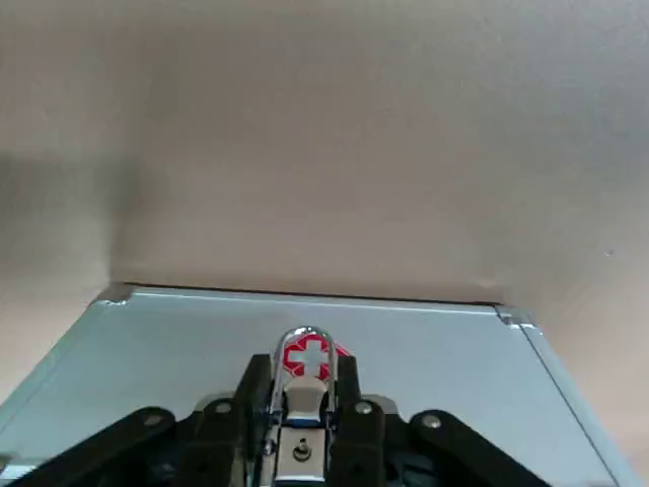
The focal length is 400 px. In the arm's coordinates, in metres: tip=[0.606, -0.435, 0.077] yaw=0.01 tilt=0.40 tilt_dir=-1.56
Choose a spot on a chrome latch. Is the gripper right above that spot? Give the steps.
Chrome latch: pixel (306, 350)
Going straight down, the gripper lands at: (305, 376)
Error right in the image ≈ -0.002 m
Error up in the image ≈ -0.010 m (measured parallel to the ground, though from here the point appears above the landing spot)
Image right, in the arm's axes = (cos(yaw), sin(yaw)) = (cos(0.01), sin(0.01)) = (1.000, 0.010)
Image up, in the arm's axes = (-sin(yaw), cos(yaw)) = (-0.010, 1.000)
Move = error right * image right + error up * image up = -0.002 * (1.000, 0.010) + (-0.010) * (-0.010, 1.000) = (-0.002, -0.010) m
New position = tip + move = (0.606, -0.435) + (-0.002, -0.010) = (0.604, -0.445) m
Distance to move = sqrt((-0.002)^2 + (-0.010)^2) = 0.010 m
Lined up (within 0.02 m)? 0.010 < 0.02, so yes
